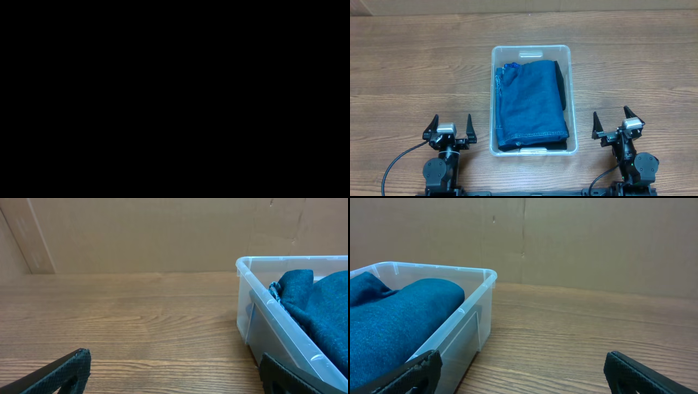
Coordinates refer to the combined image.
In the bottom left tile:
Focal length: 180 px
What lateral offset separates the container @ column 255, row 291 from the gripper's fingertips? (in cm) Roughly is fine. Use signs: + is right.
11

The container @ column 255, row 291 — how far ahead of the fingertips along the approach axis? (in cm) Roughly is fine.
15

